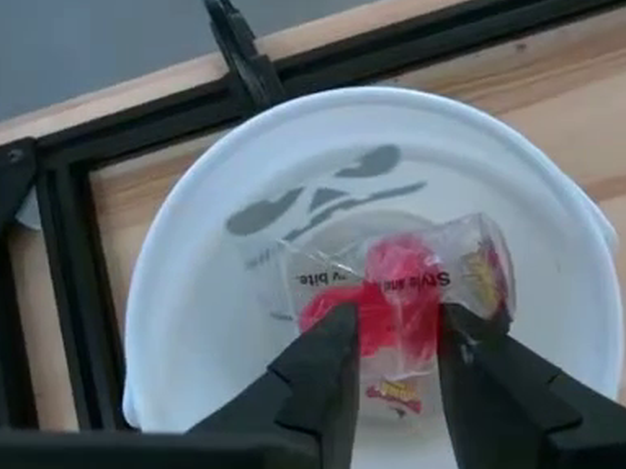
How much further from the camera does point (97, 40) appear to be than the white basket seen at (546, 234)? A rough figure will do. 1130 millimetres.
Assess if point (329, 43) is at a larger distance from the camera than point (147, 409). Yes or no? Yes.
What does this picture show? A black gripper reaches a clear-wrapped item with red contents over a round white container on a wooden surface.
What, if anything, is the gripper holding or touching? A clear wrapper with something red inside
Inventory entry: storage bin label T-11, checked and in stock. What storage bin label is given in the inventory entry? The storage bin label is T-11.
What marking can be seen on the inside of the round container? It has grey shapes that look like a simple face.
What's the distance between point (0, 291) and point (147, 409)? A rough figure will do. 175 millimetres.
